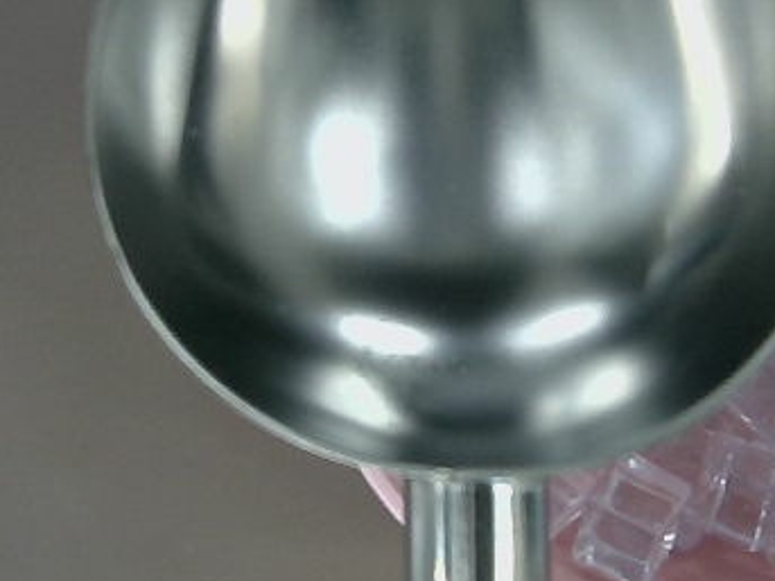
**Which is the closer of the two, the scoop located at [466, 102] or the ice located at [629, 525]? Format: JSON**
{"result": "scoop"}

